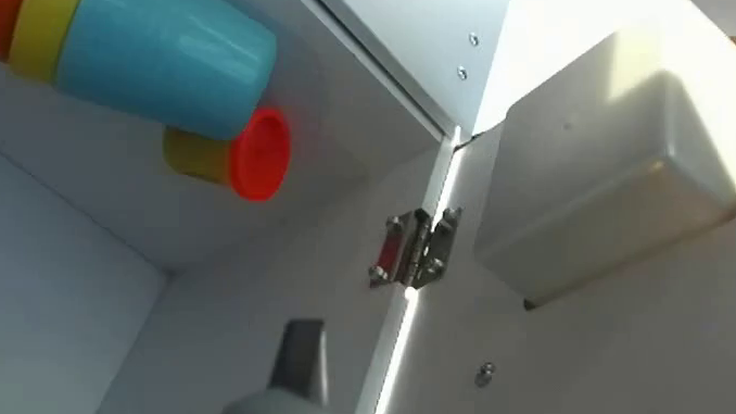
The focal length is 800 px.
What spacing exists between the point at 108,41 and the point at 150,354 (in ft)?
0.841

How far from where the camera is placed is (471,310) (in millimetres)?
332

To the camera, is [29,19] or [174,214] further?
[174,214]

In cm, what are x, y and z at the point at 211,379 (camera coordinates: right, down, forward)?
(-8.7, 9.7, 44.4)

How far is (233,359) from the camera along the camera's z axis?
43.9 cm

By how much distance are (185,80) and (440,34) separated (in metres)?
0.146

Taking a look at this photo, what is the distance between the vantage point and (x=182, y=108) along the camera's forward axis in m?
0.370

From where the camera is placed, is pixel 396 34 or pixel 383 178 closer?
pixel 396 34

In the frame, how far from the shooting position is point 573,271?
0.278 m

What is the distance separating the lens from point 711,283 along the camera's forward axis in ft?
0.782

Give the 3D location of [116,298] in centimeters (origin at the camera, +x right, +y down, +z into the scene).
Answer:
(-17.8, 6.5, 56.9)

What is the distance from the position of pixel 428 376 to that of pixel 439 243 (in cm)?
8.2

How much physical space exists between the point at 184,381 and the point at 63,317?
0.402ft

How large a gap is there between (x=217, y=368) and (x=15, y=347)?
0.502ft

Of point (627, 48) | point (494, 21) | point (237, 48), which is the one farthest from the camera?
point (494, 21)

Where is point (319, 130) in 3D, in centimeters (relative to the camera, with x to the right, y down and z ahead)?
(-2.6, -4.1, 44.1)

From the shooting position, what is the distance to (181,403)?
452 millimetres

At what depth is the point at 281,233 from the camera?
1.660 feet

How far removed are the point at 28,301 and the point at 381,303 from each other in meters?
0.282

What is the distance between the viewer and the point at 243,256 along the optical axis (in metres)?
0.528

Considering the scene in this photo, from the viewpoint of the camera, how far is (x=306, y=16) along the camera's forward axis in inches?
15.24

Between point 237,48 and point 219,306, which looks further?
point 219,306

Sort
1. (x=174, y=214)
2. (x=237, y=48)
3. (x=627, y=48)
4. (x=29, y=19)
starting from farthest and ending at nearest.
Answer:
(x=174, y=214), (x=237, y=48), (x=29, y=19), (x=627, y=48)
